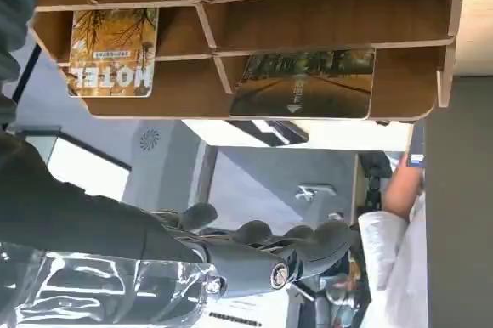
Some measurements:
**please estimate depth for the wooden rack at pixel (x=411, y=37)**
It's roughly 13.9 centimeters from the lens.

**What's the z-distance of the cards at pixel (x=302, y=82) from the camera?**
It's 14.2 centimeters away.

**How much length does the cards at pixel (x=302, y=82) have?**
I'd put the cards at pixel (x=302, y=82) at 5.3 centimeters.

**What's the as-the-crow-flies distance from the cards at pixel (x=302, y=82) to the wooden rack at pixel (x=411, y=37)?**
It comes to 4.5 centimeters.

